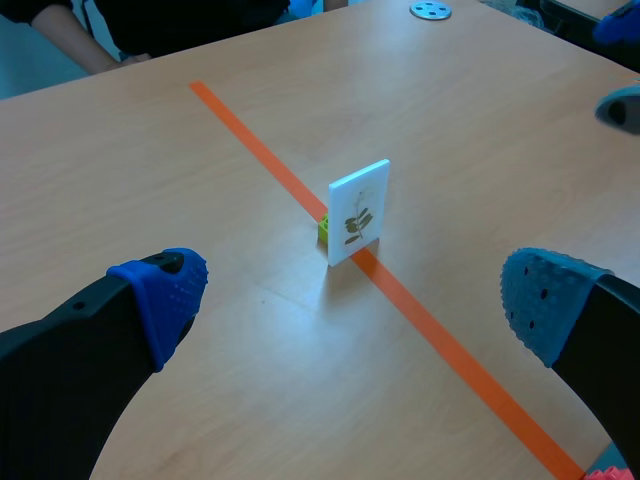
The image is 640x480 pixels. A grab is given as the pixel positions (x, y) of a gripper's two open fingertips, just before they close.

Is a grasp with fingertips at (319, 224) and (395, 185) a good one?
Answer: Yes

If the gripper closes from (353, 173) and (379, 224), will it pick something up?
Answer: Yes

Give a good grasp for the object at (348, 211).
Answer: [[318, 225], [394, 182]]

